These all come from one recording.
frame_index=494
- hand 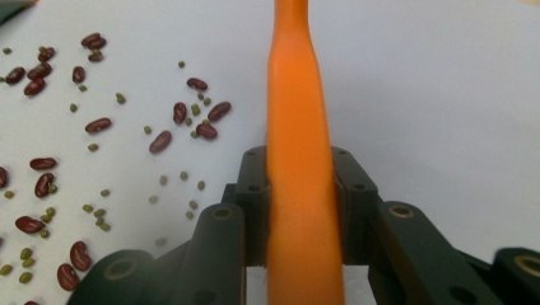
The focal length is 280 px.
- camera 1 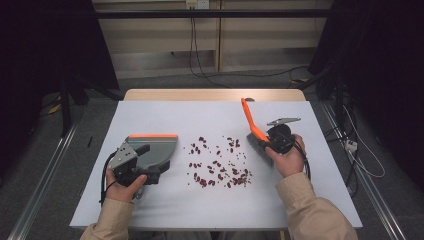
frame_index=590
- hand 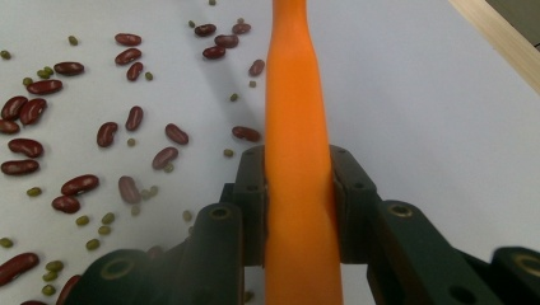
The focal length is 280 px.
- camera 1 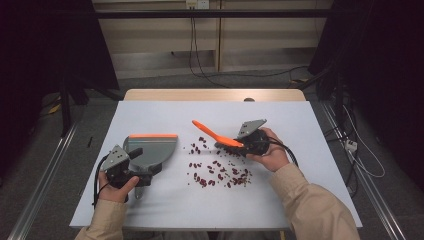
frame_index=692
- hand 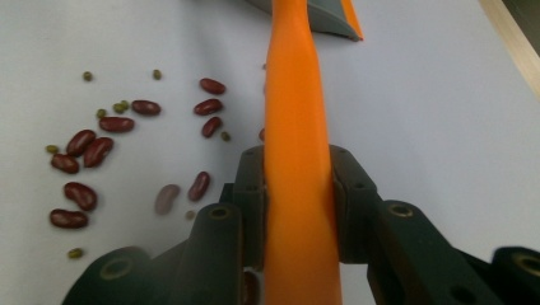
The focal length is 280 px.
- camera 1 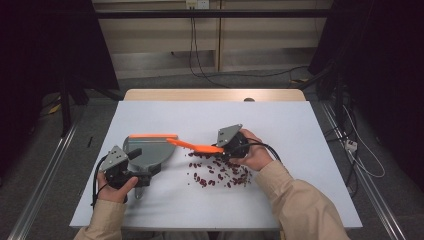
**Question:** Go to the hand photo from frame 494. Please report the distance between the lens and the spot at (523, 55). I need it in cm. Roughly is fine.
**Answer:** Maybe 20 centimeters.

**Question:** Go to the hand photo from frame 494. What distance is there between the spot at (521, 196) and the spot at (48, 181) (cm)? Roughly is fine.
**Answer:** Just about 28 centimeters.

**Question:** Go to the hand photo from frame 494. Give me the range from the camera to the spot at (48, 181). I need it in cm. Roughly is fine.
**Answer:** The depth is 17 centimeters.

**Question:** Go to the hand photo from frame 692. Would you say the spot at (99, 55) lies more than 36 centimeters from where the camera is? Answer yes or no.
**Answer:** No.

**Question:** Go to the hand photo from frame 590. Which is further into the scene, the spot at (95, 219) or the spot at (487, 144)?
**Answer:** That would be the spot at (487, 144).

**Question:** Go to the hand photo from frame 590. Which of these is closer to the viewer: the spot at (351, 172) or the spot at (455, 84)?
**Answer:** The spot at (351, 172) is nearer.

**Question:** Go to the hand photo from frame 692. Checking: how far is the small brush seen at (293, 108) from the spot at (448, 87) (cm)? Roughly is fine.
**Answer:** That's roughly 22 centimeters.

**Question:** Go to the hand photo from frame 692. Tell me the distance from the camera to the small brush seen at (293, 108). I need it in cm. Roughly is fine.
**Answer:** Estimated at 8 centimeters.

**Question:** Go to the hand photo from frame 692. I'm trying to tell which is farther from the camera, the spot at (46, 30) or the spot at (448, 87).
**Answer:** It's the spot at (448, 87).

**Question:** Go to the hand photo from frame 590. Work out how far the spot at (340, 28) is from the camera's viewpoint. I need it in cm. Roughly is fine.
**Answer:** 23 centimeters.

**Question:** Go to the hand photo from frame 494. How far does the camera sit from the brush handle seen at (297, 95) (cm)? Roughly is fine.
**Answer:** 8 centimeters from the camera.

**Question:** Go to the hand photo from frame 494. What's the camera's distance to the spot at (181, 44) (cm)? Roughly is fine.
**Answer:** I'd say 22 centimeters.

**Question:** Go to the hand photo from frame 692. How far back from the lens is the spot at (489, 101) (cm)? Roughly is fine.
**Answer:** The depth is 24 centimeters.

